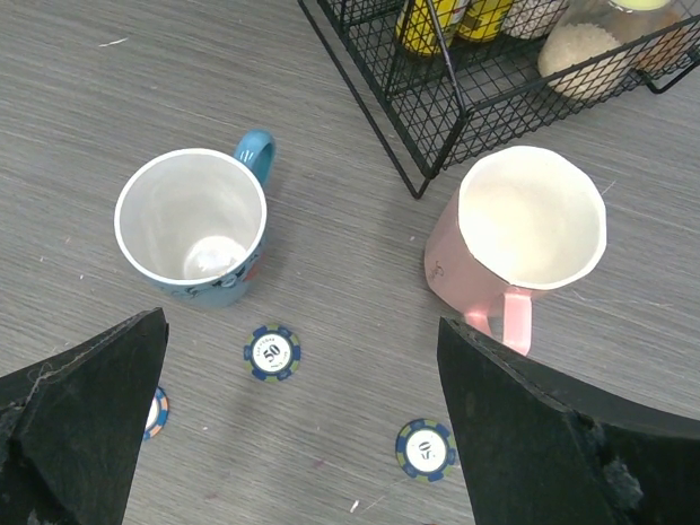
Relative to the gripper, the blue mug at (191, 203) is on the left.
Which way the blue mug at (191, 203) moves to reach the pink mug at (516, 239), left or right in the image: right.
